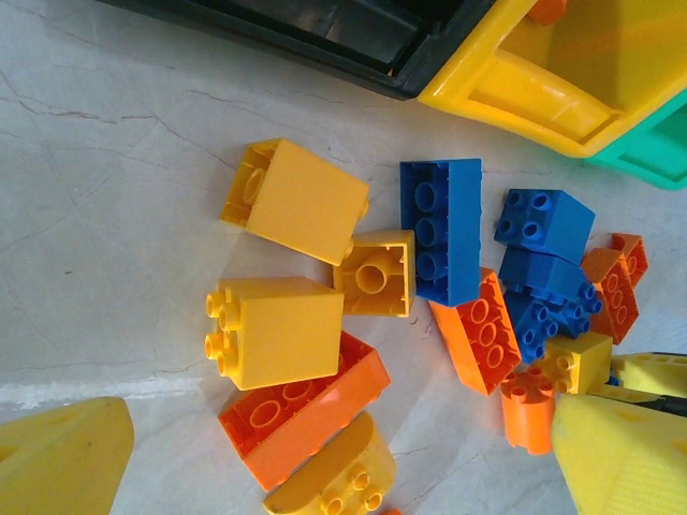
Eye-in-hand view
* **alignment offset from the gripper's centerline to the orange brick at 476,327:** Right: 71 mm and down: 54 mm.
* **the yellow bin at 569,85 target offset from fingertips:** Right: 99 mm, up: 61 mm and forward: 124 mm.
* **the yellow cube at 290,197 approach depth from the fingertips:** 64 mm.
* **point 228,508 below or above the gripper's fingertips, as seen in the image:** Below.
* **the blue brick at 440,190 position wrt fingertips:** Right: 44 mm, up: 19 mm and forward: 108 mm.
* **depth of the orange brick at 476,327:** 216 mm.
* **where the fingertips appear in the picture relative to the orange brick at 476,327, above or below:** Below.
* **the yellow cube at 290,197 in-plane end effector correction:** Left: 16 mm and up: 30 mm.
